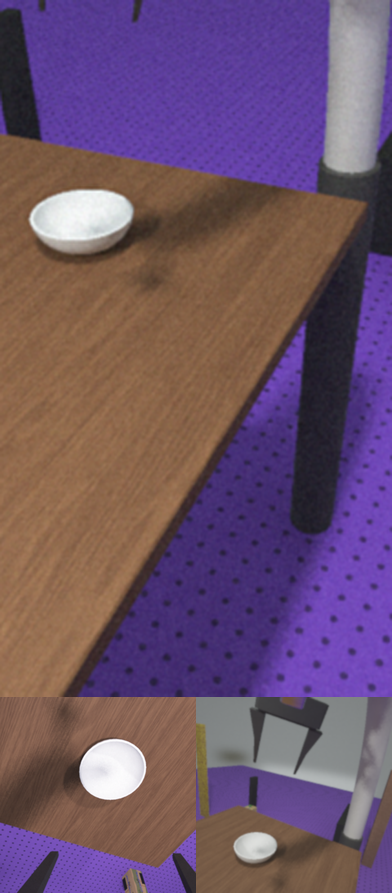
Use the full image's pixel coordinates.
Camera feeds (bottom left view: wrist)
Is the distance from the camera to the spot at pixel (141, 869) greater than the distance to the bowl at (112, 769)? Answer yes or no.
yes
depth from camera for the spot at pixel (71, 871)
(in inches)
It's 73.7 in away.
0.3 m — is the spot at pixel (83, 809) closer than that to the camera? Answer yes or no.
no
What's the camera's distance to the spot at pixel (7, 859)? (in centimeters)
Roughly 171.5 cm from the viewpoint.
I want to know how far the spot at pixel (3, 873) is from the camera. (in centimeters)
It's roughly 180.0 cm from the lens.
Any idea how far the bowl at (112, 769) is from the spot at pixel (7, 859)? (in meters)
Close to 1.567 m.
